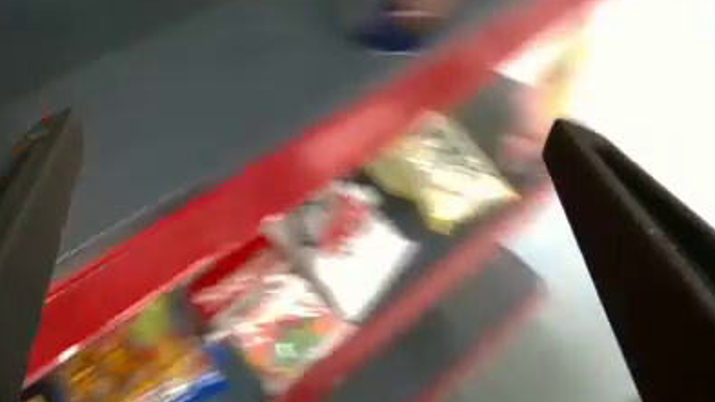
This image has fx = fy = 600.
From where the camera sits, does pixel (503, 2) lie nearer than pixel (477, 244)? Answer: Yes
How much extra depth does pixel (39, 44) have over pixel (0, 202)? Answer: About 30.9 centimeters
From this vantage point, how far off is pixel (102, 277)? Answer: About 29.2 centimeters
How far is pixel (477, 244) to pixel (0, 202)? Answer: About 79.7 centimeters
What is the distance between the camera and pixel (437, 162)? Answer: About 88.8 centimeters
